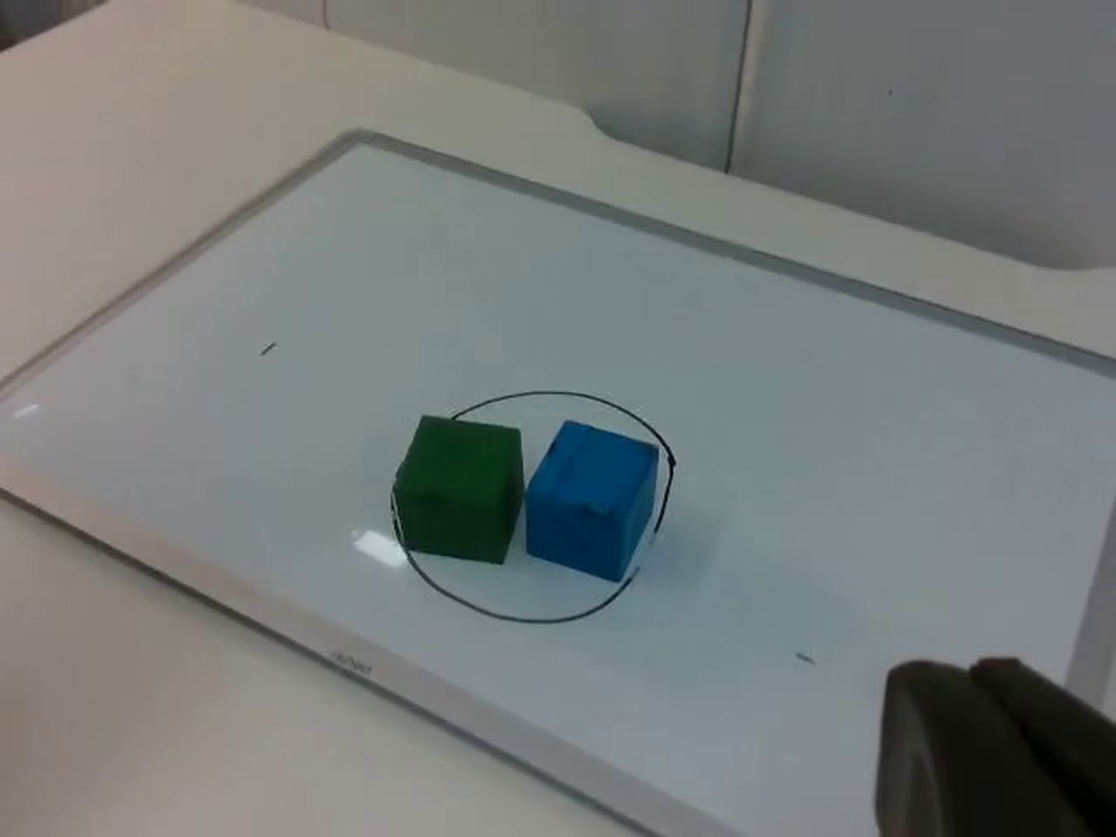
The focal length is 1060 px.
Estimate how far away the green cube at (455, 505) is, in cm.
51.8
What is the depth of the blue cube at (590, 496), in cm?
51.9
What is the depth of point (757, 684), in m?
0.474
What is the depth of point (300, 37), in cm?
93.8
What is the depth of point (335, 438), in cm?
58.5
